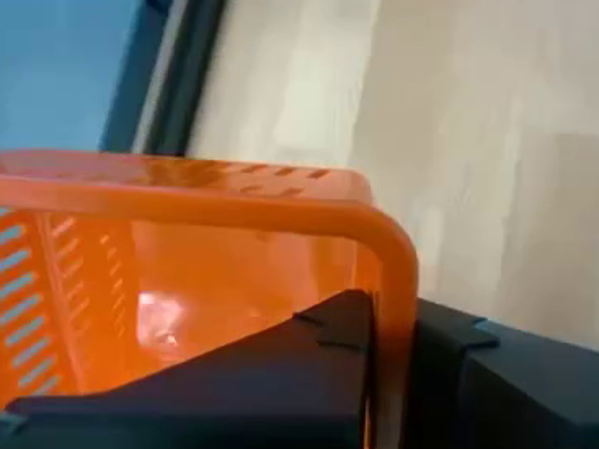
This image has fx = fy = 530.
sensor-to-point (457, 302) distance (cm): 27.6
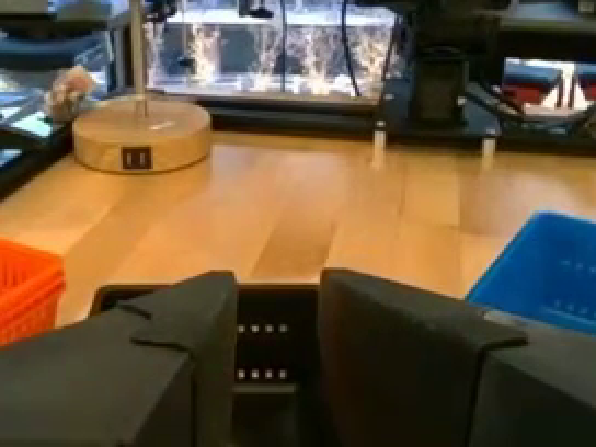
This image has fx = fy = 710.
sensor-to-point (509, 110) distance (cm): 80.6
